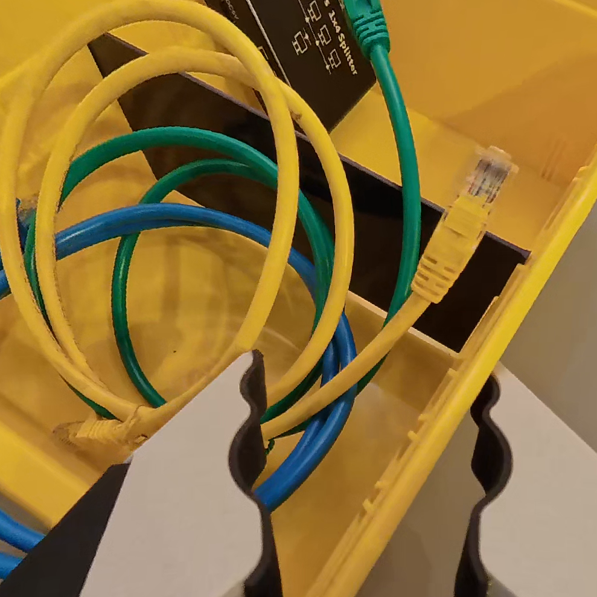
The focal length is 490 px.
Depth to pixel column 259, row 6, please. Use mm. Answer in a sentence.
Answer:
It's about 245 mm away.
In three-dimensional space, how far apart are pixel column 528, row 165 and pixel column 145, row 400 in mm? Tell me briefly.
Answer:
Looks like 233 mm.
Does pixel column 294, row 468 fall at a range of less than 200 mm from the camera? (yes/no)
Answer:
yes
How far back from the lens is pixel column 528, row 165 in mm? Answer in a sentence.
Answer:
The camera is 274 mm from pixel column 528, row 165.
